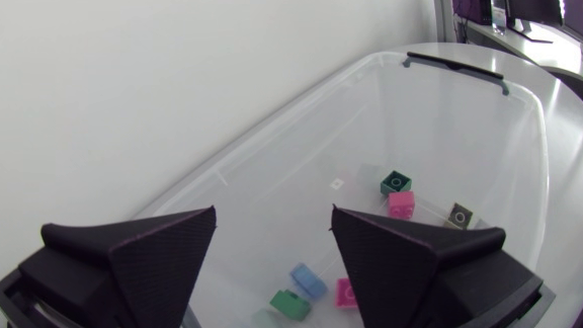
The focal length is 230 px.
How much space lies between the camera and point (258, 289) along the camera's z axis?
8.20 inches

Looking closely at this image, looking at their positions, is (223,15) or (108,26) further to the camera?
(223,15)

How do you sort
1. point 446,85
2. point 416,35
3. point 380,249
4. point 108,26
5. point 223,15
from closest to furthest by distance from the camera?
point 380,249
point 446,85
point 108,26
point 223,15
point 416,35

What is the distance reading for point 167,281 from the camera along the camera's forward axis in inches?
2.34

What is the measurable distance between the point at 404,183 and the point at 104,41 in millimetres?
530

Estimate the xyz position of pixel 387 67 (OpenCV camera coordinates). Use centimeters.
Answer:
(10.5, -10.2, 21.6)

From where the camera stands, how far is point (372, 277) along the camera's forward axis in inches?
2.77

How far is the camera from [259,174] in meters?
0.169

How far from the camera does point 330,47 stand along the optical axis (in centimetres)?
59.4

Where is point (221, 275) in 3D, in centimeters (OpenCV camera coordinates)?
(-5.6, 9.4, 16.8)

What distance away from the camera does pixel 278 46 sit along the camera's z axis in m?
0.491

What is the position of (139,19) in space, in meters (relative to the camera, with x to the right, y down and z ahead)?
(-0.265, -0.255, 0.279)

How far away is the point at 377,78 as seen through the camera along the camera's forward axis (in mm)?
224

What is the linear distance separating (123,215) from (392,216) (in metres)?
0.511

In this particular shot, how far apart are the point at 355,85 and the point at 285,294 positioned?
0.716ft

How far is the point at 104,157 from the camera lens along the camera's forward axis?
33.4 centimetres

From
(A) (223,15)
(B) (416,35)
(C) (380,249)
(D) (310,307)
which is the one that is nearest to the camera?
(C) (380,249)

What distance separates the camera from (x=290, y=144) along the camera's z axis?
7.08 inches

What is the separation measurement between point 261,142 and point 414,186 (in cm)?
23.3

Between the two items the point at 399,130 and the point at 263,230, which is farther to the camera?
the point at 399,130

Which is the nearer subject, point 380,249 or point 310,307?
point 380,249

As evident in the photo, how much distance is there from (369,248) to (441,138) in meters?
0.206

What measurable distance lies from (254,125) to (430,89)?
0.416m
